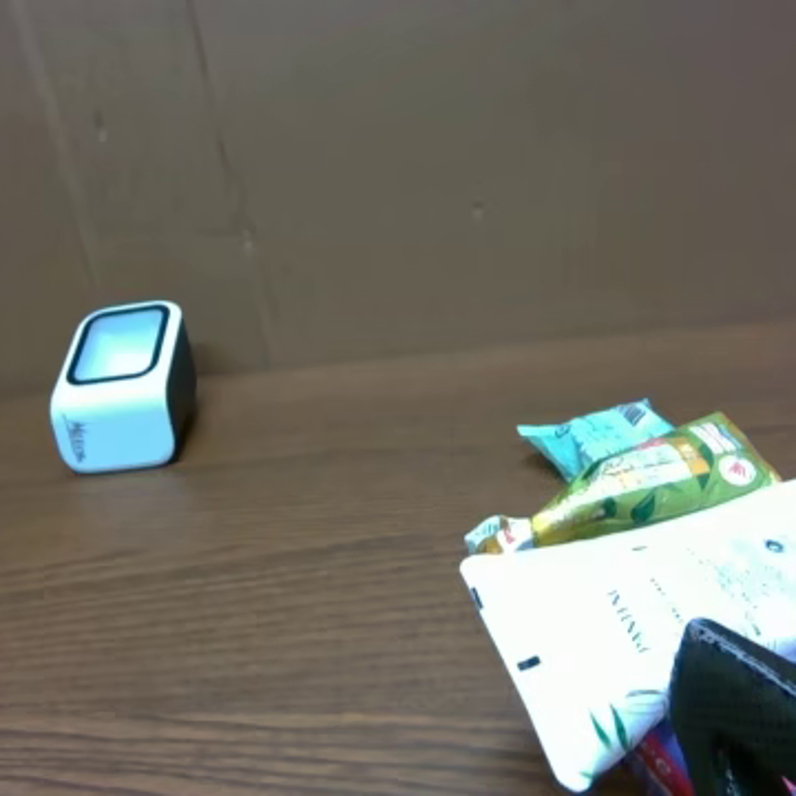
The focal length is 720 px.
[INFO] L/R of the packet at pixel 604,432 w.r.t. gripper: right
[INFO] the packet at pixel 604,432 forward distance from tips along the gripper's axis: 29.3 centimetres
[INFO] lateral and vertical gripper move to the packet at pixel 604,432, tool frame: right: 16.0 centimetres, down: 11.9 centimetres
